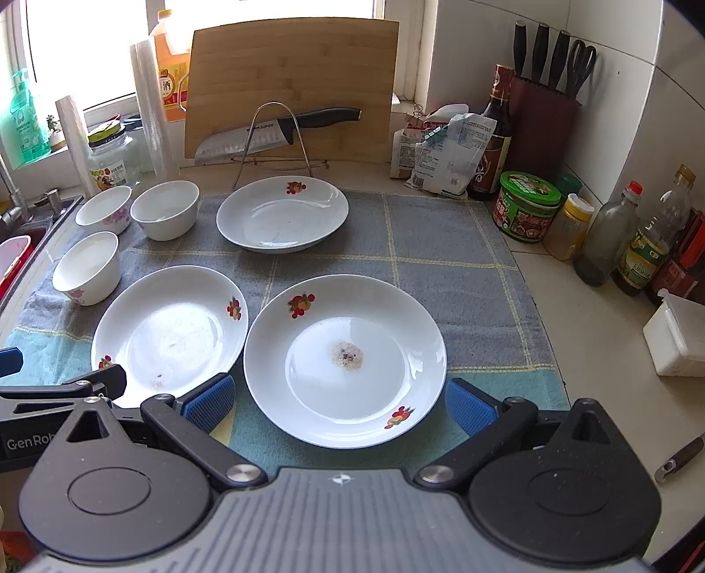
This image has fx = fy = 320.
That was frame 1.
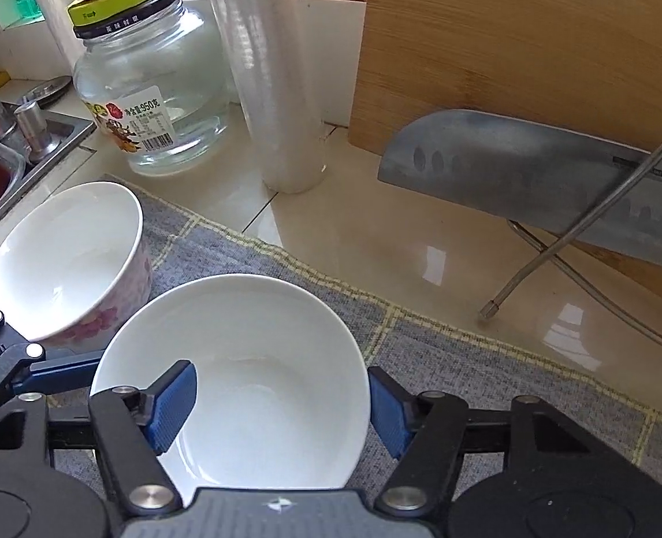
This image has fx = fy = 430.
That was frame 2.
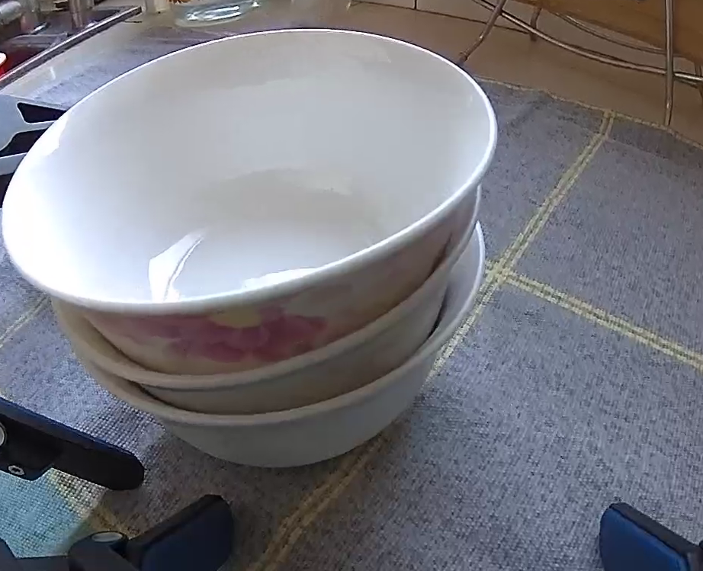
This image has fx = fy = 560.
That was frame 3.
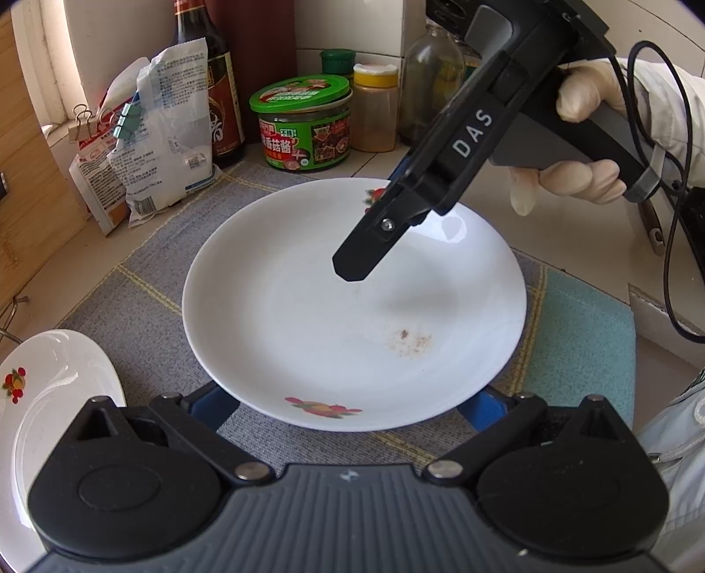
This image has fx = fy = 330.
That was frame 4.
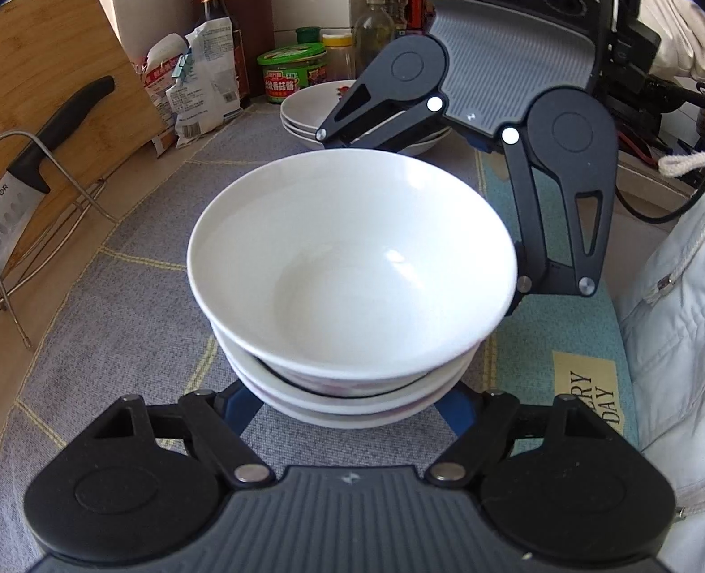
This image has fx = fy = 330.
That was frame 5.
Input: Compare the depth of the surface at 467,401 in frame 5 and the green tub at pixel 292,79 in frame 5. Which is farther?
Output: The green tub at pixel 292,79 in frame 5.
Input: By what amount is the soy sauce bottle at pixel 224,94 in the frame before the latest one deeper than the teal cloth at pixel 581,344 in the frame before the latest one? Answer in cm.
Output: Approx. 7.7 centimeters.
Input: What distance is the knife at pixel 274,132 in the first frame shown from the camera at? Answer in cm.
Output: Approx. 46.6 centimeters.
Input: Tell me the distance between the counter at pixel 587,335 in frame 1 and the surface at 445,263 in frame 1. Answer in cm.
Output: Approx. 22.2 centimeters.
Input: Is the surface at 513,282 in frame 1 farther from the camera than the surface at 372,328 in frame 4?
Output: Yes.
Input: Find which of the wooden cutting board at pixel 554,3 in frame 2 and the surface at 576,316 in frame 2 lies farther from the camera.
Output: The surface at 576,316 in frame 2.
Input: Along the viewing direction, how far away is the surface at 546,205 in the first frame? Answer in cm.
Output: Approx. 39.2 centimeters.
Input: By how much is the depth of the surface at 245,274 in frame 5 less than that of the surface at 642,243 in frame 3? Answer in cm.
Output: 9.8 centimeters.
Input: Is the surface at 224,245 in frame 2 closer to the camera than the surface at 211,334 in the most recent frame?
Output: No.
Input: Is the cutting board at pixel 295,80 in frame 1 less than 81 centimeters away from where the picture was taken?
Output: Yes.
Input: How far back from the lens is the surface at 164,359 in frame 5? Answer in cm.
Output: Approx. 17.3 centimeters.
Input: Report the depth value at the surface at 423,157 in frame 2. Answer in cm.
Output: Approx. 19.5 centimeters.
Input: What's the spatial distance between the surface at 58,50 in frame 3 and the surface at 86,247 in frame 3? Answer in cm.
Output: Approx. 49.3 centimeters.
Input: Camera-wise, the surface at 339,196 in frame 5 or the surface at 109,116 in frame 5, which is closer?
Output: The surface at 339,196 in frame 5.
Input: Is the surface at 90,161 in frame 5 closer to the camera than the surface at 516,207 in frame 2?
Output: No.
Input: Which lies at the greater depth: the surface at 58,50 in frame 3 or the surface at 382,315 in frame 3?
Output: The surface at 58,50 in frame 3.
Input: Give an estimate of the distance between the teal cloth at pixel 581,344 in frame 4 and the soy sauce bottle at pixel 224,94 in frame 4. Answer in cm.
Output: Approx. 38.8 centimeters.
